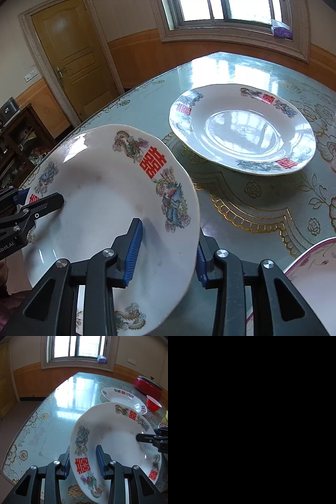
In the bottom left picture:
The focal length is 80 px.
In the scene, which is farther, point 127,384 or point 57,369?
point 57,369

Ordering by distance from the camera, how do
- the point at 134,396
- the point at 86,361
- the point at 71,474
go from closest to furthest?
the point at 71,474 → the point at 134,396 → the point at 86,361

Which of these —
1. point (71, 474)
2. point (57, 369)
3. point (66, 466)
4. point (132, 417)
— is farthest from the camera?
point (57, 369)

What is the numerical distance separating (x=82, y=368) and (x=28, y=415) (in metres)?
1.404

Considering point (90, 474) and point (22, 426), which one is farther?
point (22, 426)

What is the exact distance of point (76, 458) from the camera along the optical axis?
8.9cm

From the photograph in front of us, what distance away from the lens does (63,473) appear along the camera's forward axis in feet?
0.209

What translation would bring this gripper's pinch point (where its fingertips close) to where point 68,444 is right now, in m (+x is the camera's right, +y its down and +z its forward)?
(-0.035, 0.007, 0.035)

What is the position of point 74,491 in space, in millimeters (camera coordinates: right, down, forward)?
(-16, 121, 92)

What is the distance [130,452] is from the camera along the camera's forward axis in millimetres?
140

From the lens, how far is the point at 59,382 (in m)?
1.440

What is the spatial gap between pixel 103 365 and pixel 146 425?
1397 millimetres

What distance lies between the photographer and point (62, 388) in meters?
0.377

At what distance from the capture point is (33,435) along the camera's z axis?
0.548 ft

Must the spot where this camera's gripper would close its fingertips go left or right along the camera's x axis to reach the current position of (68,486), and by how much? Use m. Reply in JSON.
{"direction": "left", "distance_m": 0.029}

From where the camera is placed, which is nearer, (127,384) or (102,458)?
(102,458)

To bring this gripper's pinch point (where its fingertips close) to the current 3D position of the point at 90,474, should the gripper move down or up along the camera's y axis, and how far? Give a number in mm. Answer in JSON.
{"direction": "down", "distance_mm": 26}

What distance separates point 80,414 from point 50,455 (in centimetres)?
14.3

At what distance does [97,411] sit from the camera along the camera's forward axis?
0.153 meters

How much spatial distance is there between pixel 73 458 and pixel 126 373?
159.0 centimetres

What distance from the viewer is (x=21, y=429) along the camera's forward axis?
17.5cm

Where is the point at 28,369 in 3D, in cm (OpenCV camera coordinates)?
(-128.5, -119.6, 121.5)

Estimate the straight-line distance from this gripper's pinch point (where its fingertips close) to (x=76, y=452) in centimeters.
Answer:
3.4

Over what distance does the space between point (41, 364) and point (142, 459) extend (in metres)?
1.913

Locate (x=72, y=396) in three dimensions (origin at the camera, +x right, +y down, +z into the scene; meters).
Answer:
(-0.049, -0.096, 0.315)

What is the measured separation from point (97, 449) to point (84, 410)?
0.157 m

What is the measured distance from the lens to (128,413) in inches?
6.60
